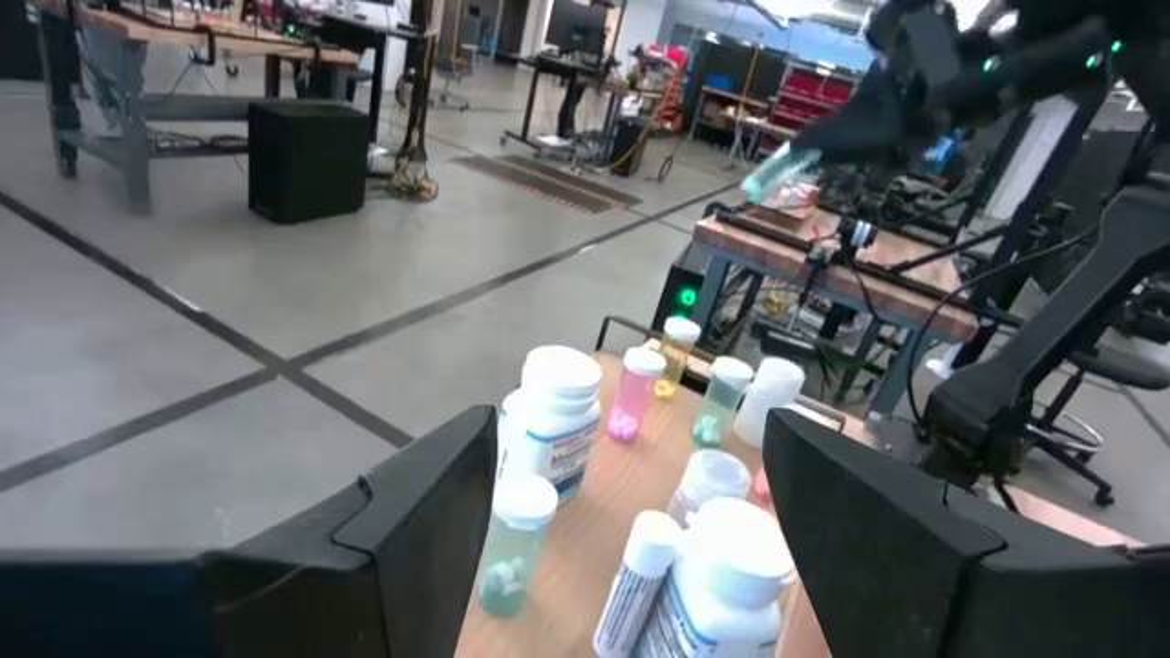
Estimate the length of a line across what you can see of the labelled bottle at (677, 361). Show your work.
Actual size ≈ 6.5 cm
Opposite edges: (672, 397), (684, 319)
Size in the image = √((684 - 672)² + (397 - 319)²) = 79 px
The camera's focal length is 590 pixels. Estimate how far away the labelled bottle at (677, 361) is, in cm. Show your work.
Depth = focal length · actual size / size in the image = 590 · 6.5 / 79 = 48.5 cm
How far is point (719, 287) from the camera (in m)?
1.85
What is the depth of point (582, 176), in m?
5.36
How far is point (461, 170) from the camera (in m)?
4.85
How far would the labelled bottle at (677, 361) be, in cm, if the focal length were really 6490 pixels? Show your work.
Depth = focal length · actual size / size in the image = 6490 · 6.5 / 79 = 534.0 cm
